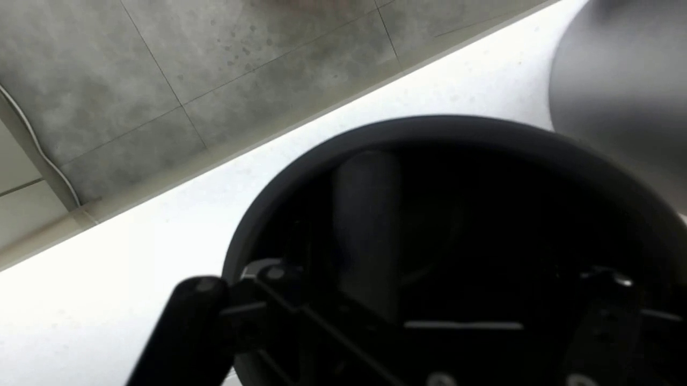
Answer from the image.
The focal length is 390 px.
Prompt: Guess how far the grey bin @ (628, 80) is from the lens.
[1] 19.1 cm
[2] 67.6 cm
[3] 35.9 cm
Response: 1

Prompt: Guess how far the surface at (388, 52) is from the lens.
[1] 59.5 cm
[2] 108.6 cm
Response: 2

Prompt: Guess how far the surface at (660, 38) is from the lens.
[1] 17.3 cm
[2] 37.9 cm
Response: 1

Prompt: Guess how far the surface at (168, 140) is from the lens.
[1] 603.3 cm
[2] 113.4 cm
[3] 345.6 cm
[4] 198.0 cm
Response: 2

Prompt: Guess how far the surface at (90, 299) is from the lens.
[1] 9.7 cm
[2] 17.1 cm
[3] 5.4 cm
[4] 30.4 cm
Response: 4

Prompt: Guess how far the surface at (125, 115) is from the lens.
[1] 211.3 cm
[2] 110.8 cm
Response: 2

